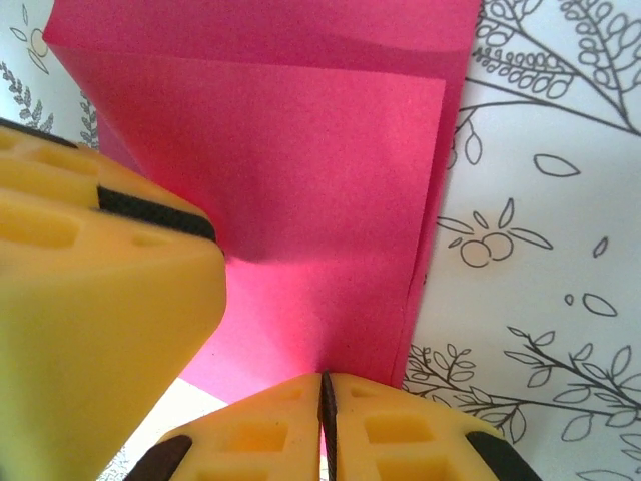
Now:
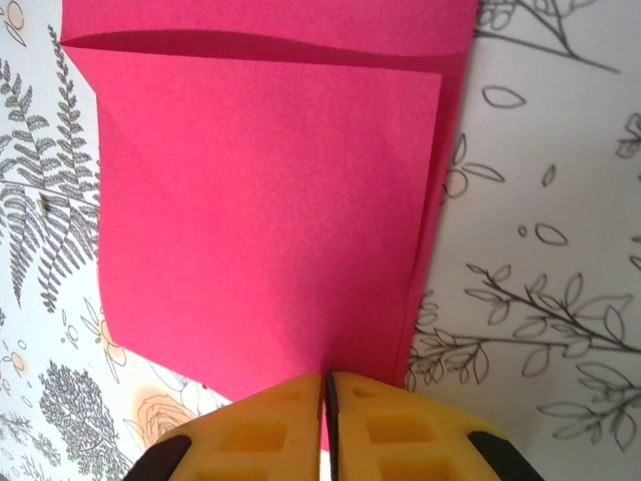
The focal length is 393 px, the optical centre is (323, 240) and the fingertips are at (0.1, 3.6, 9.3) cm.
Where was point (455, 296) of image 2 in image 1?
[493, 356]
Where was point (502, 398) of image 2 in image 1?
[538, 459]
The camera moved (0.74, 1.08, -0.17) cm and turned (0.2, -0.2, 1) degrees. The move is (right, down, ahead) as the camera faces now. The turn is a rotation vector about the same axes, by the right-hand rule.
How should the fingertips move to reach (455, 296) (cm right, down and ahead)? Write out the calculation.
Same point in image 1: (493, 356)
Lens distortion: small
With the camera's turn undone = (493, 356) rotated by (-0.2, 0.2, -1) degrees = (497, 355)
Parallax in y = 355 - 296 = 59 px
Pixels from centre = 355 - 240 = 115 px
Depth = (focal length * move down - pixels from centre * move ahead) / parallax = (393 * 1.08 - 115 * (-0.17)) / 59 = (424.44 - (-19.55)) / 59 = 443.99 / 59 = 7.5 cm
Right of the camera = (x - centre x) * depth / focal length = (455 - 323) * 7.5 / 393 = 2.5 cm
Down from the camera = (y - centre y) * depth / focal length = (296 - 240) * 7.5 / 393 = 1.1 cm
From the fingertips = (right, down, depth) - fingertips = (2.5, 1.1, 7.5) - (0.1, 3.6, 9.3) = (2.4, -2.5, -1.8) cm
Between the fingers? no
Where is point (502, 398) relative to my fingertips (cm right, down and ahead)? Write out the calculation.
Same point in image 1: (538, 459)
Lens distortion: small
With the camera's turn undone = (538, 459) rotated by (-0.2, 0.2, -1) degrees = (544, 457)
Parallax in y = 457 - 398 = 59 px
Pixels from centre = 457 - 240 = 217 px
Depth = (focal length * move down - pixels from centre * move ahead) / parallax = (393 * 1.08 - 217 * (-0.17)) / 59 = (424.44 - (-36.89)) / 59 = 461.33 / 59 = 7.8 cm
Right of the camera = (x - centre x) * depth / focal length = (502 - 323) * 7.8 / 393 = 3.6 cm
Down from the camera = (y - centre y) * depth / focal length = (398 - 240) * 7.8 / 393 = 3.1 cm
From the fingertips = (right, down, depth) - fingertips = (3.6, 3.1, 7.8) - (0.1, 3.6, 9.3) = (3.5, -0.5, -1.5) cm
Between the fingers? maybe
